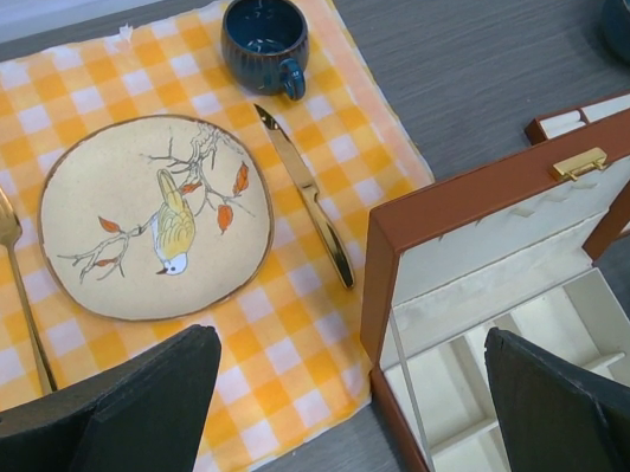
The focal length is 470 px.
Prompt: To set a sponge in the opposite half of the image from the gold clasp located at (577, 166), should the robot put it in the right or left half?
Response: Left

Prompt: Within the frame, could more equal-width items be lined up side by side to the right of the bird plate located at (155, 219) than to its left?
Response: Yes

Prompt: To move the gold clasp to the centre of the picture, should it be slid left or right?
Response: Left

